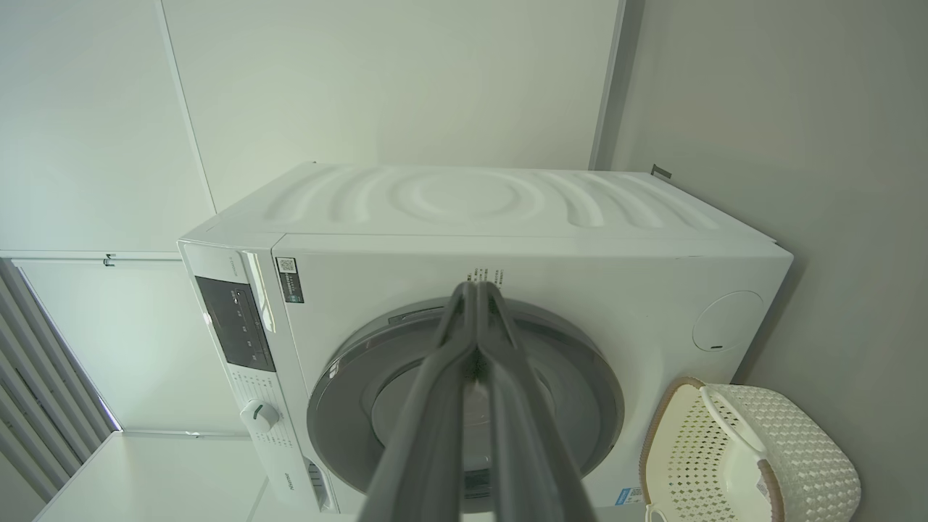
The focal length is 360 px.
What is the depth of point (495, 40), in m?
0.864
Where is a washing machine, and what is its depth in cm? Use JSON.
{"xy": [636, 276], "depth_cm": 42.9}
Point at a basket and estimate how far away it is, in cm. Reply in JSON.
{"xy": [762, 448], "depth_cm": 36.9}
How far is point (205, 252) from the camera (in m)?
0.411
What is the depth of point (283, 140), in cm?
101.0
